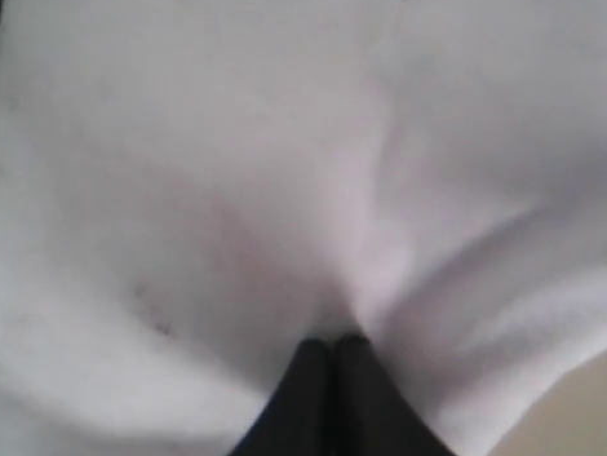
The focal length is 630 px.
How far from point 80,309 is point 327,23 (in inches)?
2.81

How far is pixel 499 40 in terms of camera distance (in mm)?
102

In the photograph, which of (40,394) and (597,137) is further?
(40,394)

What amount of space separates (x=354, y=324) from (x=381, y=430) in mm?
36

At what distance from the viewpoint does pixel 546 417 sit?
110 millimetres

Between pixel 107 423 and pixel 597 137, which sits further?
pixel 107 423

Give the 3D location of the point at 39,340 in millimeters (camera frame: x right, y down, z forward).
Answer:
(-51, 22, 129)

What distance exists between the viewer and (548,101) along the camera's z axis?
10.2 centimetres

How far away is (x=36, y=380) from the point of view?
0.130 meters

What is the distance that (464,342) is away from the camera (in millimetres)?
111

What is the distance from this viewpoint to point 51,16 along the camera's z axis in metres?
0.116

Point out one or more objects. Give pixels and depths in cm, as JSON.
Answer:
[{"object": "shirt", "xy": [248, 162], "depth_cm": 11.6}]

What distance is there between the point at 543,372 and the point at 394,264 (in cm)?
3.1

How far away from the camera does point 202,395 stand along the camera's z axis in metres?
0.125

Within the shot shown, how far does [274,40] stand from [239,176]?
0.025m

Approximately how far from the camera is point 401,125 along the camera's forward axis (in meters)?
0.109

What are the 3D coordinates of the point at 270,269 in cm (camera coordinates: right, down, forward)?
(-0.6, 0.8, 11.9)
